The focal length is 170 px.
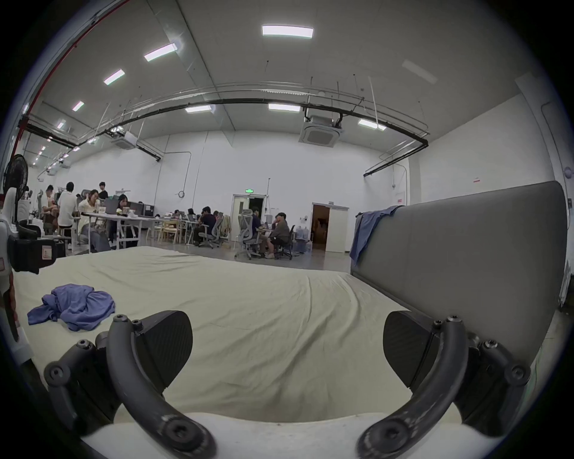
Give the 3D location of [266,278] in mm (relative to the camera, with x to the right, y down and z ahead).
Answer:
(-127, 307, 1042)

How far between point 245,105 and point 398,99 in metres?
5.397

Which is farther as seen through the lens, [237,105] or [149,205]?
[149,205]

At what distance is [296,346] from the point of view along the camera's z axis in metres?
0.399

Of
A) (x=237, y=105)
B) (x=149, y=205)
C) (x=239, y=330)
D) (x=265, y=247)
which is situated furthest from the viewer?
(x=149, y=205)

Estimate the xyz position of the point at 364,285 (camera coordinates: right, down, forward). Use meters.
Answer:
(0.512, 0.371, 1.008)

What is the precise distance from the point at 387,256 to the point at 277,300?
26.18 inches

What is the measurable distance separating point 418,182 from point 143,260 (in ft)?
30.007

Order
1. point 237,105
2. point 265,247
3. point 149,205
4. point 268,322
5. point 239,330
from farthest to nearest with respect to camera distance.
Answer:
point 149,205, point 237,105, point 265,247, point 268,322, point 239,330

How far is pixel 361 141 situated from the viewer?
22.800 ft

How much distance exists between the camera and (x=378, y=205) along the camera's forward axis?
7.447m

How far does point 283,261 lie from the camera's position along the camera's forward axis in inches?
171.60

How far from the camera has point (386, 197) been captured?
7.445 m

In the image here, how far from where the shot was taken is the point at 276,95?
455.6 centimetres

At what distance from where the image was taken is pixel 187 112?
5.352 metres

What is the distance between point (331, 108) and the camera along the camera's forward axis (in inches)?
127.15

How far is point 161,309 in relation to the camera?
436 mm

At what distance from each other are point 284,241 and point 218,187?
463.8 cm

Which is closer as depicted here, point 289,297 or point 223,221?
point 289,297

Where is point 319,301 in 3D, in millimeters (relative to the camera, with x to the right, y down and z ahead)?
(152, 336, 734)

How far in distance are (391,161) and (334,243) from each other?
4.257 metres

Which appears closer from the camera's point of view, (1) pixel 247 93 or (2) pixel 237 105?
(1) pixel 247 93

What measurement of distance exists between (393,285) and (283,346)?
2.277 feet
